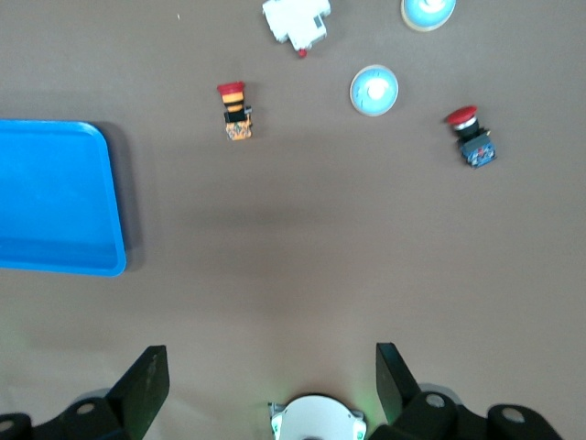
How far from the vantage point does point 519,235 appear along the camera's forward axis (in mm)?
527

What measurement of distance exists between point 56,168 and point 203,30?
0.34 metres

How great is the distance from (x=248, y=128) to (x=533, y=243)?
1.497ft

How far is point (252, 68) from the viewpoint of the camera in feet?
1.63

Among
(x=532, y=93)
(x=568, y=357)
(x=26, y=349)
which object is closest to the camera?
(x=532, y=93)

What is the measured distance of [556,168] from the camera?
0.49m

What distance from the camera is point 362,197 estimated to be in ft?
1.77

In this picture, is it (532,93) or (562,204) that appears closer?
(532,93)

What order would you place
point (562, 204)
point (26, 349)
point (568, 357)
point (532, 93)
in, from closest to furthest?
point (532, 93) < point (562, 204) < point (568, 357) < point (26, 349)

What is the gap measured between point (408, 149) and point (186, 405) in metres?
0.68

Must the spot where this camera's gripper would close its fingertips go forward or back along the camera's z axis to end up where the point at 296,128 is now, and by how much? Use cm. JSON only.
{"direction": "forward", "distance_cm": 35.5}

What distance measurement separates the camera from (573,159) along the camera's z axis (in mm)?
482

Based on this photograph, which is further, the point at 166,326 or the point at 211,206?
the point at 166,326

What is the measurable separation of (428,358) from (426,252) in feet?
0.68

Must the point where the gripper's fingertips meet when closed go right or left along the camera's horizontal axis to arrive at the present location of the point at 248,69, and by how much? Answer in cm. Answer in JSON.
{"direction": "left", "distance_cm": 5.5}

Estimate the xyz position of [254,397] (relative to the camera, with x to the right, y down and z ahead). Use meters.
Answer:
(-0.083, 0.356, 0.713)

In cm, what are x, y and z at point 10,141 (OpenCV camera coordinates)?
(-47.1, -13.2, 58.1)

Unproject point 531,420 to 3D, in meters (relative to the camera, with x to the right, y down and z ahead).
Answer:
(0.062, 0.052, 0.093)

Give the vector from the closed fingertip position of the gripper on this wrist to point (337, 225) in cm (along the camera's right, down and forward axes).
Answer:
(7.8, -5.3, 39.8)

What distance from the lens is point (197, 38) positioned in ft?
1.61

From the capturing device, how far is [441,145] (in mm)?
499

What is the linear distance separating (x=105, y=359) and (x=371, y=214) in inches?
24.41

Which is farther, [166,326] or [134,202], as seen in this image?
[166,326]

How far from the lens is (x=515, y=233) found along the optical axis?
528 mm

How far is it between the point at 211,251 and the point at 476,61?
48.5cm

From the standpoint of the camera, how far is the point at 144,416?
0.415 ft

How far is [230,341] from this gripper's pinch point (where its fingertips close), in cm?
54.6
